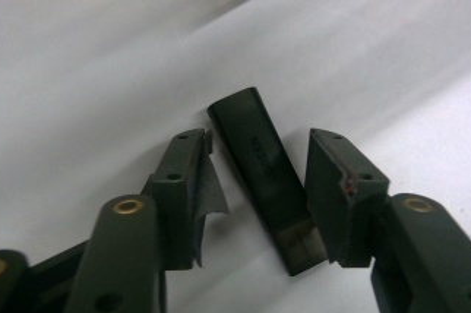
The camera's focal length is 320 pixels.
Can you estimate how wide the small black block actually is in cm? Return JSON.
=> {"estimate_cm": 2}
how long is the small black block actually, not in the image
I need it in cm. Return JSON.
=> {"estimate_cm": 6}
